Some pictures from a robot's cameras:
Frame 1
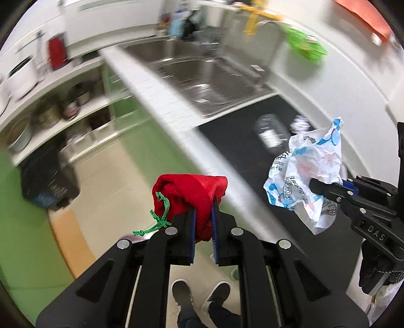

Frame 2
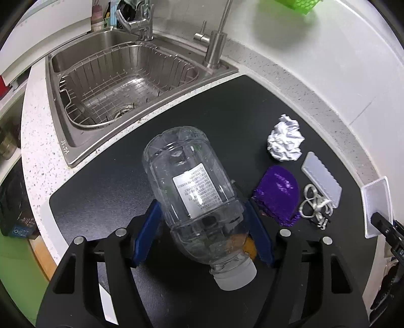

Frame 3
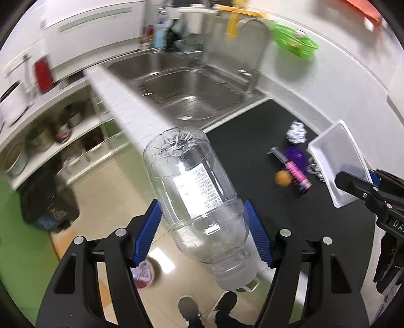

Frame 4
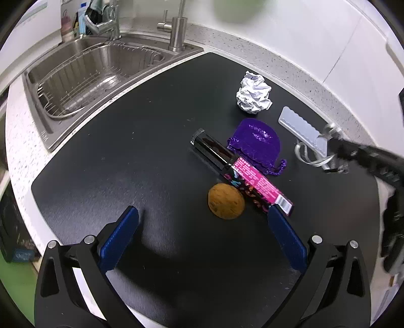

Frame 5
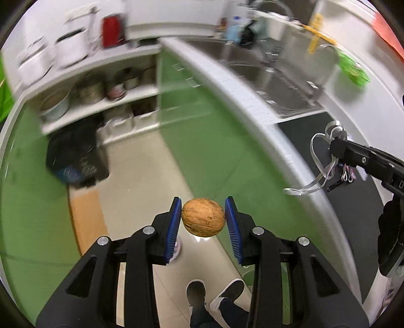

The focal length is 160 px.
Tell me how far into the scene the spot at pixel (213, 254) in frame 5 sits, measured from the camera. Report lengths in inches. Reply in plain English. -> Somewhere near 34.6 inches.
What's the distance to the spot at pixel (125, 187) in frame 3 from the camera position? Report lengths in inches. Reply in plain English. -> I'd estimate 42.9 inches.
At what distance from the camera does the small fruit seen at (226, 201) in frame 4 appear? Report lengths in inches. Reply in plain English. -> Somewhere near 5.1 inches.
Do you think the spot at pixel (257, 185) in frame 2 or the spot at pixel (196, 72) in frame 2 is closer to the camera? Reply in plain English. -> The spot at pixel (257, 185) in frame 2, I think.
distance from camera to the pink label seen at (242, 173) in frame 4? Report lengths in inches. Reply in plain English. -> 5.4 inches from the camera.
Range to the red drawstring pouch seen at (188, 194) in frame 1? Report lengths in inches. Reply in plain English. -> Around 4.2 inches.
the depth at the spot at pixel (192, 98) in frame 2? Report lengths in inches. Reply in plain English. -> The spot at pixel (192, 98) in frame 2 sits about 9.4 inches away.
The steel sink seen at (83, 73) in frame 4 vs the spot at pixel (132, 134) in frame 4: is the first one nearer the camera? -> No
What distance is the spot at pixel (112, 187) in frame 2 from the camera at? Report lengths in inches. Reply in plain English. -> The camera is 5.9 inches from the spot at pixel (112, 187) in frame 2.
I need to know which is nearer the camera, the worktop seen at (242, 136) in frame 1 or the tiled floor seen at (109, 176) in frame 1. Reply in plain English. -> Pretty sure it's the worktop.
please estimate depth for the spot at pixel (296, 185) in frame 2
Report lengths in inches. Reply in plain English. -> The spot at pixel (296, 185) in frame 2 sits about 7.6 inches away.
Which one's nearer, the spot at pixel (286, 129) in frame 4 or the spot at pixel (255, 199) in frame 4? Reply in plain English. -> The spot at pixel (255, 199) in frame 4 is closer to the camera.
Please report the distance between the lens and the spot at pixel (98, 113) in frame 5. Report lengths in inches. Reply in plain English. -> 39.8 inches from the camera.
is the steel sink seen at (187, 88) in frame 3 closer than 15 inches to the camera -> No
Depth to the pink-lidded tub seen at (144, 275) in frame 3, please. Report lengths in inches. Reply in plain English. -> Roughly 27.9 inches.
